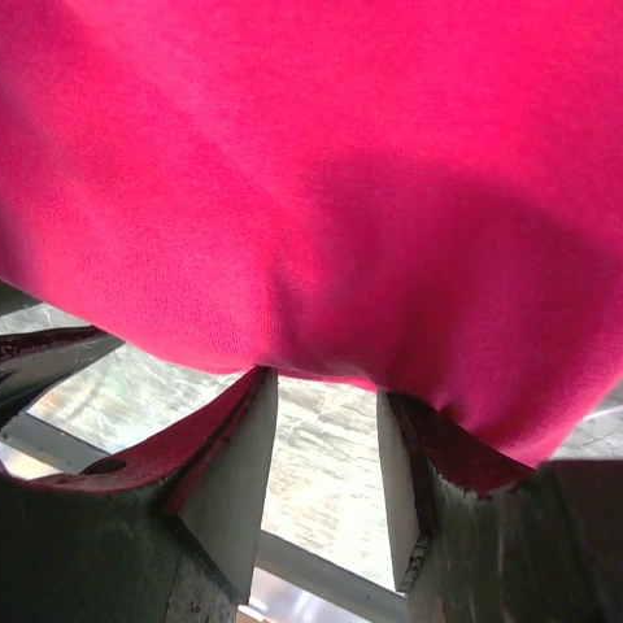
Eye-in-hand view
Q: To center the gripper on the magenta cloth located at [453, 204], go left or right? Return JSON.
A: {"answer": "right"}
